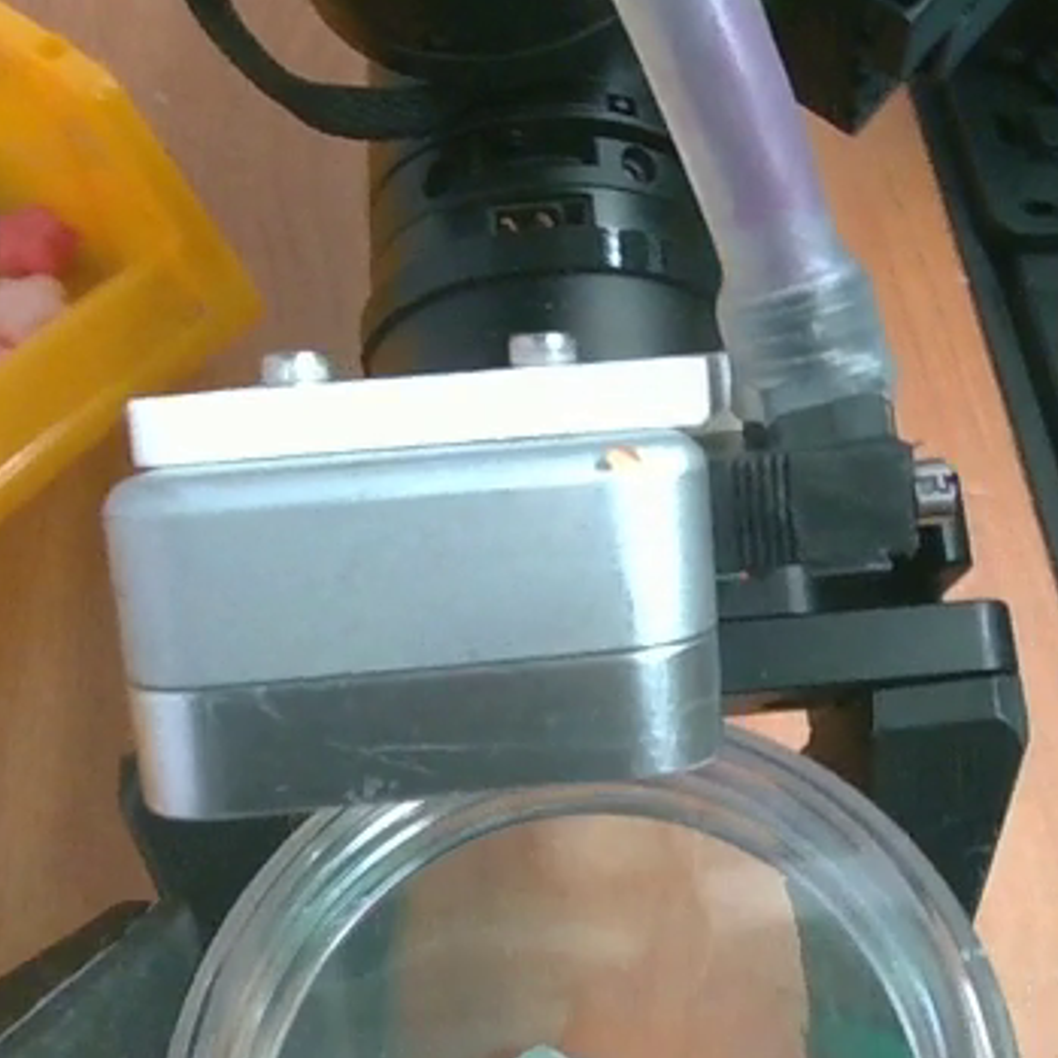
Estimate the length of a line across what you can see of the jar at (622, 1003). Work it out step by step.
True span ≈ 6.8 cm
Endpoints: (186, 1003), (1001, 1003)
Apparent span = 1001 − 186 = 815 px
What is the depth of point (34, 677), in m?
0.293
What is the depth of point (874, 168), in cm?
39.7
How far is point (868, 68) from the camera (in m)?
0.197
